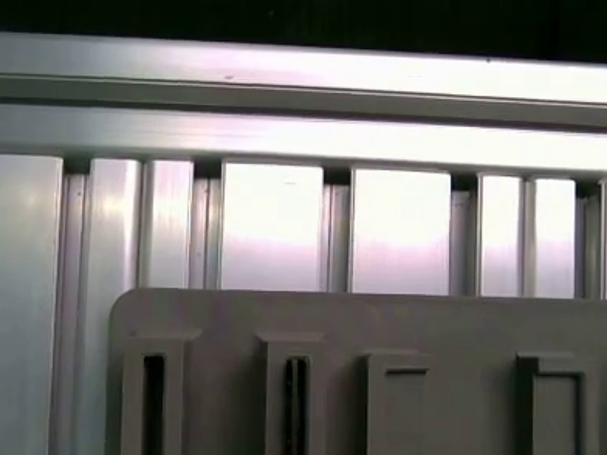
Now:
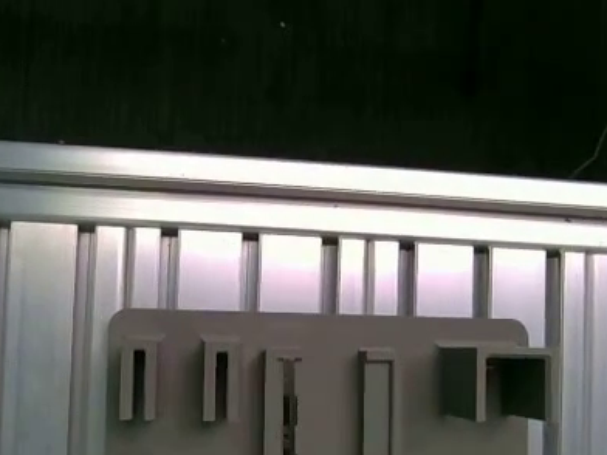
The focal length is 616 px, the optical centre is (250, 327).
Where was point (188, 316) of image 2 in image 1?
[235, 300]
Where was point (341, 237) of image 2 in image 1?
[482, 174]
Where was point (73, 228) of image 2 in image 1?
[56, 162]
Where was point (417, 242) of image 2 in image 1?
[605, 180]
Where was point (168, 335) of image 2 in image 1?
[204, 330]
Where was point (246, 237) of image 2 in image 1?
[331, 177]
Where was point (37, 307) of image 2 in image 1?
out of view
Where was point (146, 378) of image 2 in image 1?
[165, 402]
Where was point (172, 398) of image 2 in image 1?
[212, 434]
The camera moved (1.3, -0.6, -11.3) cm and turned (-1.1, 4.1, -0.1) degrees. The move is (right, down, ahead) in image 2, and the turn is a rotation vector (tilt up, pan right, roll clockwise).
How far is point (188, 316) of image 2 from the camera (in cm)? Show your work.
Match in image 1: (235, 300)
Lens distortion: small
With the camera's turn undone = (235, 300) rotated by (1.1, -4.1, 0.1) degrees = (191, 288)
Disparity in y = 288 - 316 = -28 px
Pixels from centre = 288 - 327 = -39 px
Depth = (focal length · move down - pixels from centre · move ahead) / disparity = (616 · (-0.6) - (-39) · (-11.3)) / (-28) = (-369.6 - 440.7) / (-28) = -810.3 / (-28) = 28.9 cm
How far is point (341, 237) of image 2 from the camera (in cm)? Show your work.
Match in image 1: (482, 174)
Lens distortion: small
With the camera's turn undone = (482, 174) rotated by (1.1, -4.1, 0.1) degrees = (434, 166)
Disparity in x = 434 - 341 = 93 px
Pixels from centre = 434 - 250 = 184 px
Depth = (focal length · move right - pixels from centre · move ahead) / disparity = (616 · 1.3 - 184 · (-11.3)) / 93 = (800.8 - (-2079.2)) / 93 = 2880 / 93 = 31.0 cm
